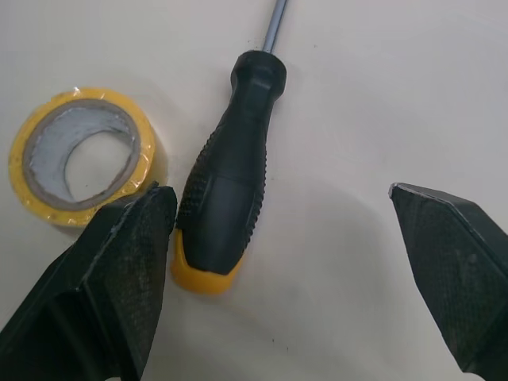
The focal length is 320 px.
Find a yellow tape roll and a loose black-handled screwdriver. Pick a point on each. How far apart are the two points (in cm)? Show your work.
Yellow tape roll: pixel (78, 154), depth: about 12.4 cm
Loose black-handled screwdriver: pixel (226, 182), depth: about 10.3 cm
Offset in the image plane: about 6.1 cm
Depth offset = 12.4 - 10.3 = 2.1 cm
Straight-line distance = sqrt(offset in the image plane^2 + depth offset^2) = sqrt(6.1^2 + 2.1^2) = 6.5 cm
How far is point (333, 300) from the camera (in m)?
0.109
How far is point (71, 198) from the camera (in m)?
0.115
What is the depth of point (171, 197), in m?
0.092
